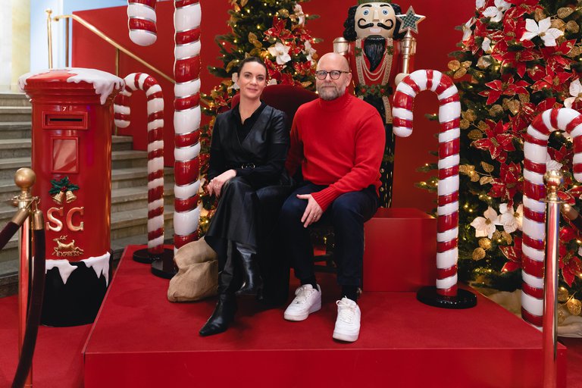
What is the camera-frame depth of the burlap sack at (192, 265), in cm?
289.5
